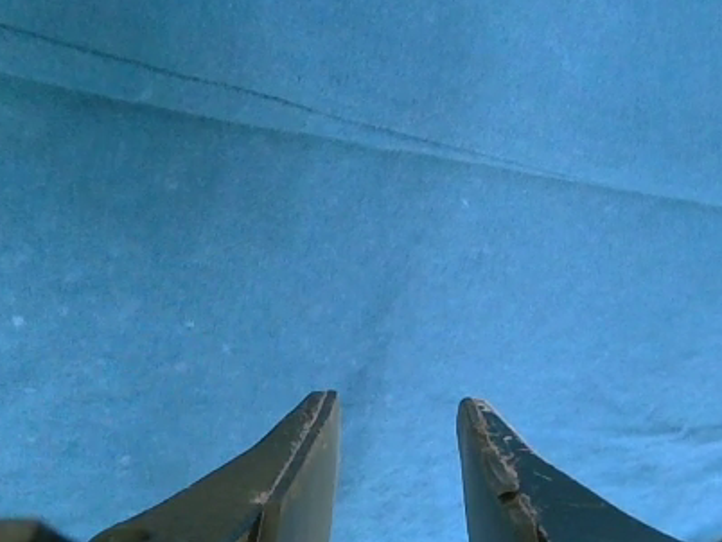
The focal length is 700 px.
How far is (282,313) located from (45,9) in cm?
9.8

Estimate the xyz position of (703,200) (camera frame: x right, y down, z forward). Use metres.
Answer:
(0.130, -0.027, 0.260)

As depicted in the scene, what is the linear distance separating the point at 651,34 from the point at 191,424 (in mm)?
186

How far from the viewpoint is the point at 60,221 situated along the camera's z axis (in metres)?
0.174

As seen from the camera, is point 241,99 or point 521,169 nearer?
point 241,99

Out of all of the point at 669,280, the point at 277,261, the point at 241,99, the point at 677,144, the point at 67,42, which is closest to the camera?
the point at 67,42

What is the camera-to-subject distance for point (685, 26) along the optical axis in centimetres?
22.0

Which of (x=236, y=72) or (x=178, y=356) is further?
(x=178, y=356)

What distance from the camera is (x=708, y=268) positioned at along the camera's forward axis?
0.927 feet

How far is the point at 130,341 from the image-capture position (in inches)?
7.67

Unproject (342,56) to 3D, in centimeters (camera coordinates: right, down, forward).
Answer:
(-0.4, -5.5, 18.4)

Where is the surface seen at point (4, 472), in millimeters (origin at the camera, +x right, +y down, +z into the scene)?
(-99, 56, 196)

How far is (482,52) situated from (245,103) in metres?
0.068

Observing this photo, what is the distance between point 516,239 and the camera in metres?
0.234

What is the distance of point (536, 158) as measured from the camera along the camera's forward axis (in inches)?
8.74

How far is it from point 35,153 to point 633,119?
0.580 ft

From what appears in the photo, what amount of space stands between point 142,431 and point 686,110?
0.206 m

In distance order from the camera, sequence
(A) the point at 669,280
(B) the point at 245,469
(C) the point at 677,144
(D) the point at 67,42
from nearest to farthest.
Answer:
(B) the point at 245,469, (D) the point at 67,42, (C) the point at 677,144, (A) the point at 669,280

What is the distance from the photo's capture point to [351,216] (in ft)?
0.674

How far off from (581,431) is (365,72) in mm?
189

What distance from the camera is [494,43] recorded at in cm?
19.8

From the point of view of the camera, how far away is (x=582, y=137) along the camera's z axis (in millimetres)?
224

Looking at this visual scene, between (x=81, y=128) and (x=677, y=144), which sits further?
(x=677, y=144)
